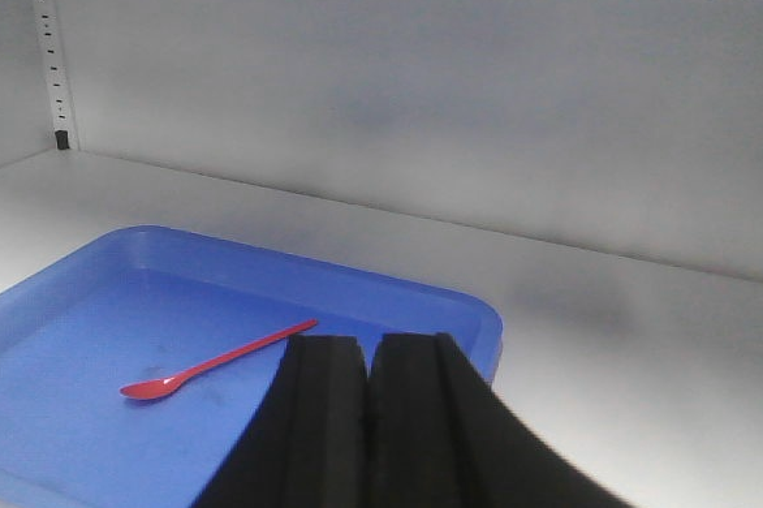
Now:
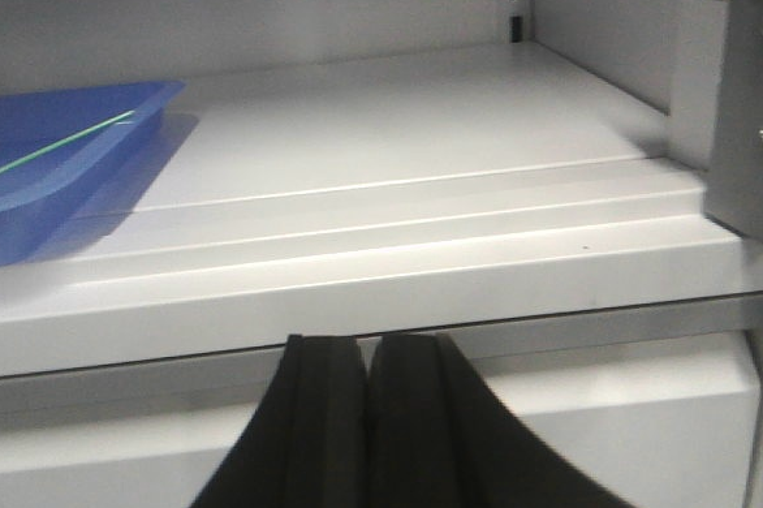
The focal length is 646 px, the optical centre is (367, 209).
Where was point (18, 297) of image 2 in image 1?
out of view
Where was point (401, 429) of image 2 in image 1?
on the gripper
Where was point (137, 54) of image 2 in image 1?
[444, 210]
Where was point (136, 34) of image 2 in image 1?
[449, 193]
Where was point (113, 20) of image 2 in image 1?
[433, 176]
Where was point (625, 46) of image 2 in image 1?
out of view
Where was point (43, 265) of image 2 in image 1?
out of view
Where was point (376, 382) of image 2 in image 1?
on the gripper
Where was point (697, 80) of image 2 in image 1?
out of view
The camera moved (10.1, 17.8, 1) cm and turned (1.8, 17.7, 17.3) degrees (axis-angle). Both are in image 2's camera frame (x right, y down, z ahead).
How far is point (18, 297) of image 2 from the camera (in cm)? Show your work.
Match in image 1: out of view, so can't triangulate
Depth ≈ 23.6 cm
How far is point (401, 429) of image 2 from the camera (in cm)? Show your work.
Match in image 1: it moves with the camera, so can't triangulate
Depth ≈ 9.1 cm
